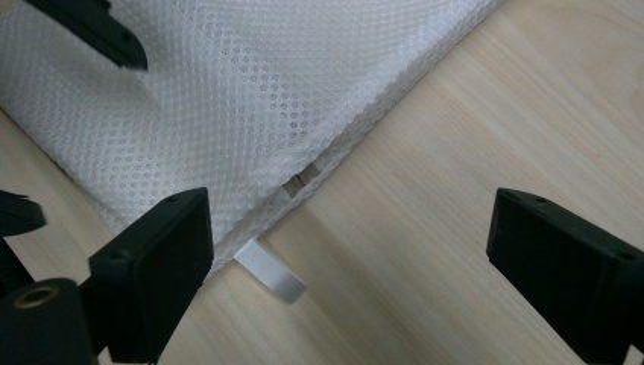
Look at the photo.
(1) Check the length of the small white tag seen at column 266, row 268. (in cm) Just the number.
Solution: 3.1
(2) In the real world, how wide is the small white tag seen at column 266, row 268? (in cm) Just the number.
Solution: 1.2
